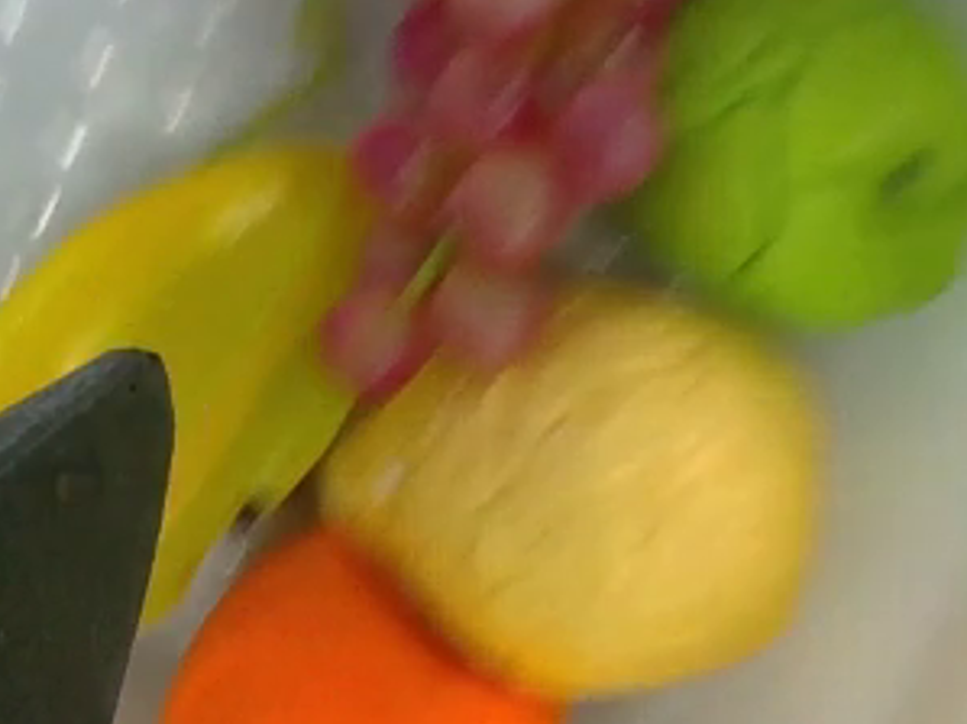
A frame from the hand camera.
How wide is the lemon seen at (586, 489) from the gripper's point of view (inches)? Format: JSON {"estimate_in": 2.8}
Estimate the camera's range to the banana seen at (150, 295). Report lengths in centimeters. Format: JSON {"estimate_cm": 23.3}
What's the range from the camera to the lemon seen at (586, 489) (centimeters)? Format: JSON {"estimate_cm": 22.7}
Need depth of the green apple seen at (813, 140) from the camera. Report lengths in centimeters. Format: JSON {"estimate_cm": 22.4}
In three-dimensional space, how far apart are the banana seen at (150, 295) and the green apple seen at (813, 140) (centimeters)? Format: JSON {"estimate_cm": 11.2}
